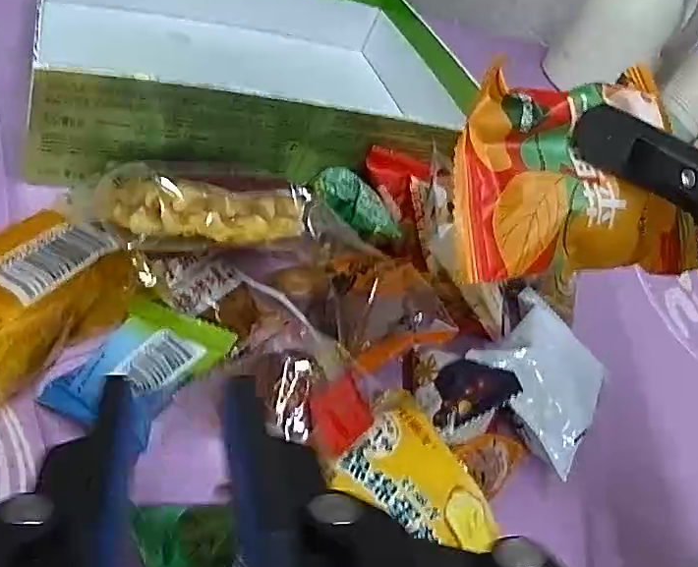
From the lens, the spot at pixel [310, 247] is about 23.2 centimetres away.
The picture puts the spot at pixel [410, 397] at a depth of 23.3 centimetres.
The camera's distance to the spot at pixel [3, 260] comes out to 17.3 centimetres.
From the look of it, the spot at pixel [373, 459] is 20.4 centimetres from the camera.
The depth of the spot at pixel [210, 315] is 22.2 centimetres.
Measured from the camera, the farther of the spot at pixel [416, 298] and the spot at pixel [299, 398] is the spot at pixel [416, 298].
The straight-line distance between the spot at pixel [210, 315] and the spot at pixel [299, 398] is 5.2 centimetres.
